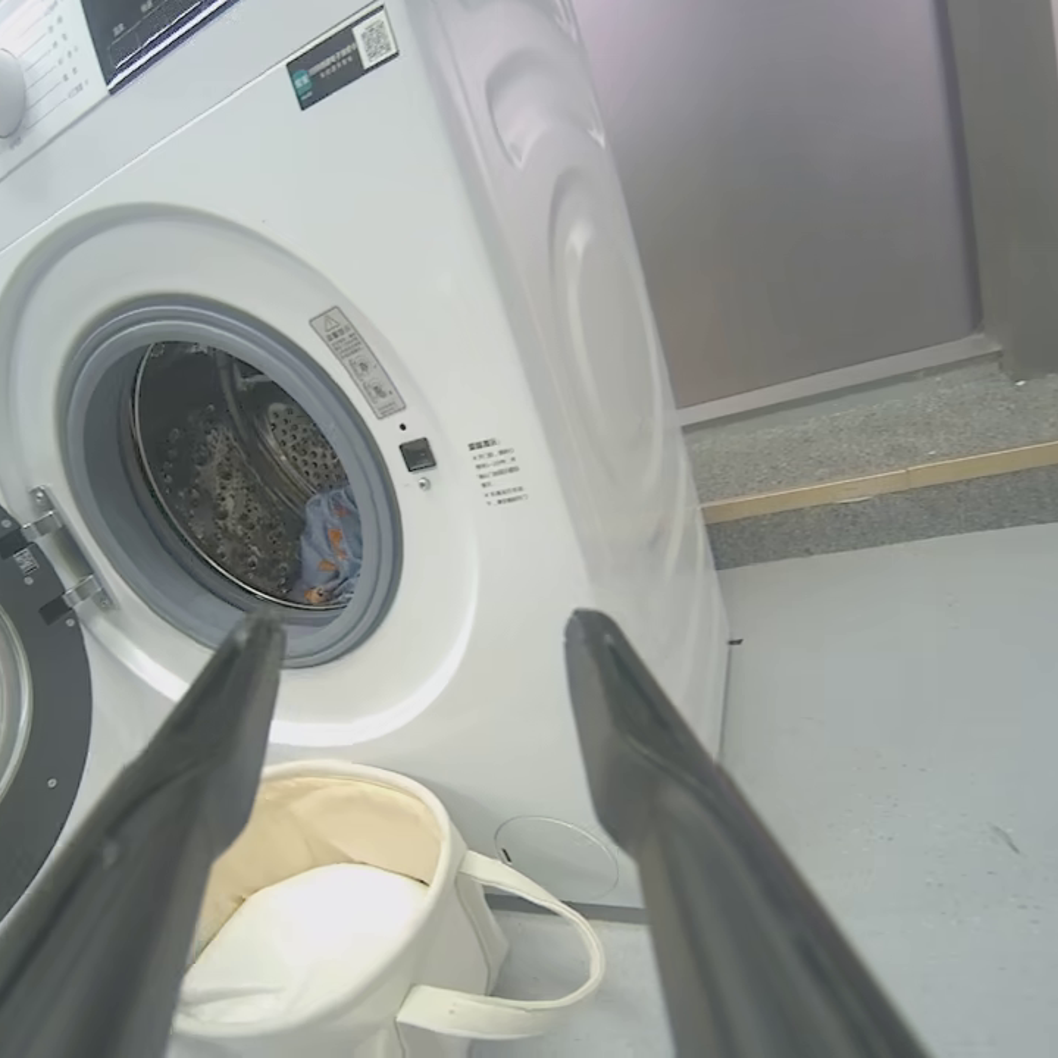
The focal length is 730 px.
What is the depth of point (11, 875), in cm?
59.6
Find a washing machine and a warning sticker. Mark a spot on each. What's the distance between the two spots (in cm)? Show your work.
Washing machine: pixel (231, 237), depth ≈ 47.5 cm
Warning sticker: pixel (335, 328), depth ≈ 47.9 cm
Gap across the image ≈ 9.0 cm
Depth gap = 47.9 - 47.5 = 0.4 cm
Straight-line distance = √(gap across the image² + depth gap²) = √(9.0² + 0.4²) = 9.0 cm
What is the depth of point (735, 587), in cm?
103.0
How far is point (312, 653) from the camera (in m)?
0.643
